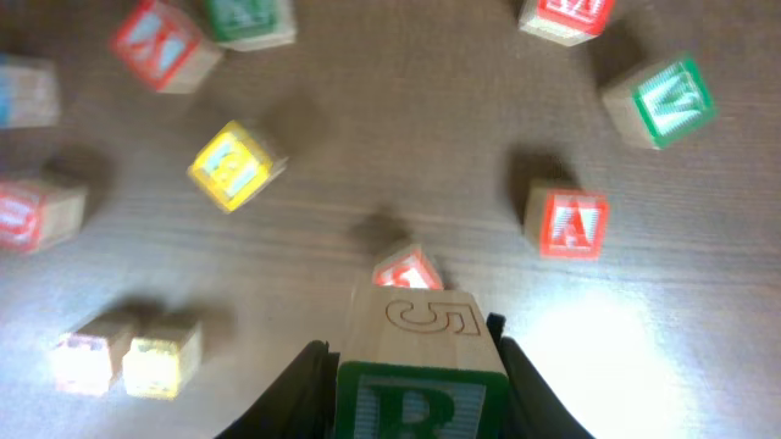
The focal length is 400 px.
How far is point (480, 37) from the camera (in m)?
0.204
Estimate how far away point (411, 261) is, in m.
0.211
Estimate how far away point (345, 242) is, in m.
0.239
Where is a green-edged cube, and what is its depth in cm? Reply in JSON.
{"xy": [660, 105], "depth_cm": 18.1}
